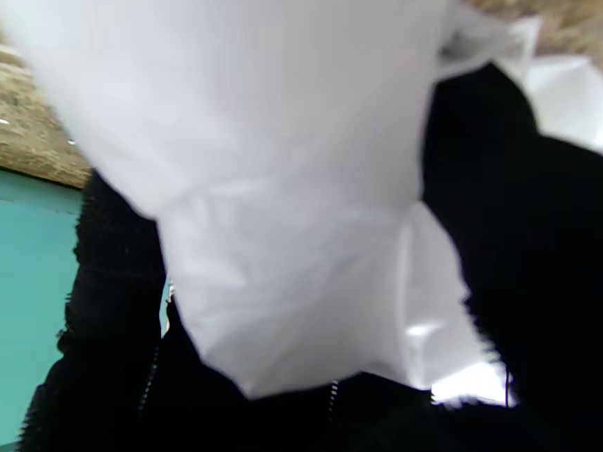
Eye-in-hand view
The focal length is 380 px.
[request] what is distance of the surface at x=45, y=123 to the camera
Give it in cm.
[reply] I'd say 13.4 cm.
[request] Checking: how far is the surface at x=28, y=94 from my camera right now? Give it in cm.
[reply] Roughly 11.3 cm from the viewpoint.
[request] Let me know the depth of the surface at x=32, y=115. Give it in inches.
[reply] 5.0 in, roughly.
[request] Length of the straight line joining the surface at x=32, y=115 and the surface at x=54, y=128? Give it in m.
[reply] Close to 0.012 m.
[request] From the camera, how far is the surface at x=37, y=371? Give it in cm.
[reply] About 19.9 cm from the camera.
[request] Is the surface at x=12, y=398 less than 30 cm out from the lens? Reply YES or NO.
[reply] YES
